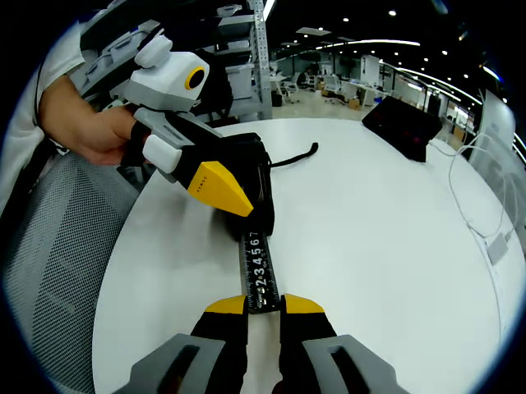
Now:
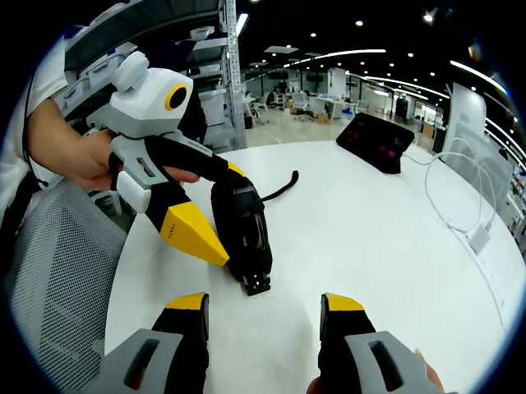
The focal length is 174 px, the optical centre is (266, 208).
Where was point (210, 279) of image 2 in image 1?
[211, 238]
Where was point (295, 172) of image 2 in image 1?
[315, 144]
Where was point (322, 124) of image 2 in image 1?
[353, 109]
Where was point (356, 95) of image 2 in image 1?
[389, 85]
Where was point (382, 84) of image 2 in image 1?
[416, 77]
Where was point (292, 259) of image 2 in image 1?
[297, 226]
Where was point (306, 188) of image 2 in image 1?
[325, 160]
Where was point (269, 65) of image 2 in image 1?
[301, 46]
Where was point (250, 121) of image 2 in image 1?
[279, 99]
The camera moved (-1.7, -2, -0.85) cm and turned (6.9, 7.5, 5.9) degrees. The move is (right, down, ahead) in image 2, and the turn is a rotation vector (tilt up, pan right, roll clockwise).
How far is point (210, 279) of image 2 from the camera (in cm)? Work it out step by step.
In image 1: (211, 238)
Lens distortion: too large to triangulate
Depth ≈ 17.6 cm
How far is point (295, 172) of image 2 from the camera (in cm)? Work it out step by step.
In image 1: (315, 144)
Lens distortion: too large to triangulate
Depth ≈ 32.9 cm
